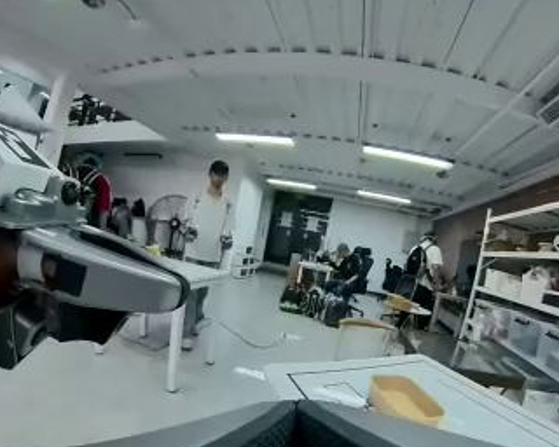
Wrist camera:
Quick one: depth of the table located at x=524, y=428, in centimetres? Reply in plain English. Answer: In this image, the depth of the table located at x=524, y=428 is roughly 35.2cm.
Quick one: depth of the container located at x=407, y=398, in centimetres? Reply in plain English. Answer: In this image, the depth of the container located at x=407, y=398 is roughly 48.7cm.
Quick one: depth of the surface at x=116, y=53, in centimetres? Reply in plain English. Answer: In this image, the depth of the surface at x=116, y=53 is roughly 272.7cm.
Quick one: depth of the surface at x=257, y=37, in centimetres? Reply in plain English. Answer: In this image, the depth of the surface at x=257, y=37 is roughly 235.1cm.
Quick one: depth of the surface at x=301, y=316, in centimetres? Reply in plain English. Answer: In this image, the depth of the surface at x=301, y=316 is roughly 370.3cm.
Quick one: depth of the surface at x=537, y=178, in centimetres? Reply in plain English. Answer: In this image, the depth of the surface at x=537, y=178 is roughly 261.0cm.
